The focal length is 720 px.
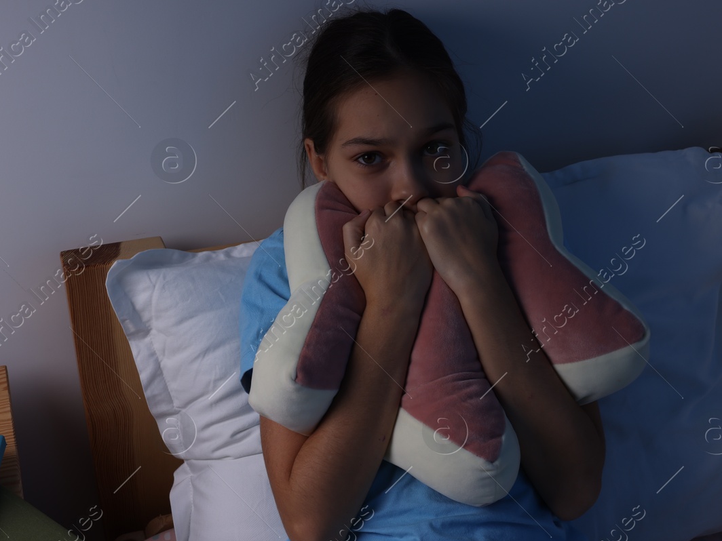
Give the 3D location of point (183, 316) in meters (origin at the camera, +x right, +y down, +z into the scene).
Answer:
(-0.25, 0.06, 0.99)

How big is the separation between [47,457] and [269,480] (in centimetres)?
48

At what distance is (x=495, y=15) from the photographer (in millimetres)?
1105

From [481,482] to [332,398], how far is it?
0.18 metres

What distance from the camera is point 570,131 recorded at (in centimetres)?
125

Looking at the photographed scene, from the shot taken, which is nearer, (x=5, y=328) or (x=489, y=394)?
(x=489, y=394)

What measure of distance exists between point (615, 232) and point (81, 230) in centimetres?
78

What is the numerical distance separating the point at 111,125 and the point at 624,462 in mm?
840

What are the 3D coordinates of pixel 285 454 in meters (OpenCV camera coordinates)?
(-0.09, 0.21, 0.81)

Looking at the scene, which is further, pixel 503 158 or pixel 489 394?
pixel 503 158

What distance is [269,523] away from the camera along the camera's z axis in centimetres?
91

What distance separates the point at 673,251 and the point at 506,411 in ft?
1.55

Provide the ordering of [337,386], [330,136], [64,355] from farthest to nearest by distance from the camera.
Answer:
1. [64,355]
2. [330,136]
3. [337,386]

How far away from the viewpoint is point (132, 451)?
111cm

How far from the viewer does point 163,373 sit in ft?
3.34

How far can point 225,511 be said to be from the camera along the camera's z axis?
936 millimetres

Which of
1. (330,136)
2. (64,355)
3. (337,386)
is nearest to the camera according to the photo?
(337,386)

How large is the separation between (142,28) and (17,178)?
0.86 feet

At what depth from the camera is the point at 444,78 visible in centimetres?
92

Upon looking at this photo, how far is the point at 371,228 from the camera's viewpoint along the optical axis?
2.76 feet

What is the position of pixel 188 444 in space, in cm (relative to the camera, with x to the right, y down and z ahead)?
(-25, 25, 101)

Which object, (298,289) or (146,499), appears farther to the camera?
(146,499)

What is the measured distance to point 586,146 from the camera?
4.19 ft
